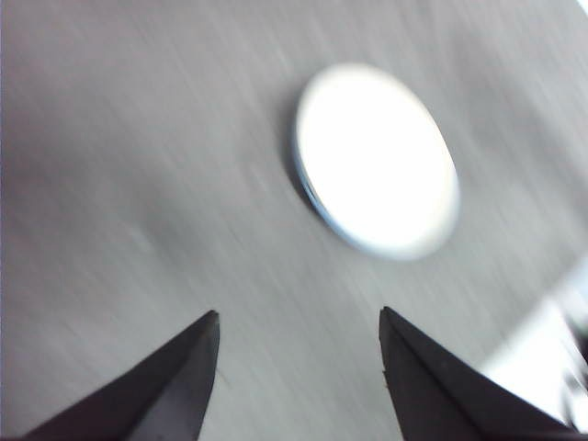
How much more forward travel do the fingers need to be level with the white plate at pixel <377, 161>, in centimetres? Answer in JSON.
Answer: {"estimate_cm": 36.2}
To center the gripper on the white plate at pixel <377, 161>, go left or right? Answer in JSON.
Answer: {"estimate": "right"}
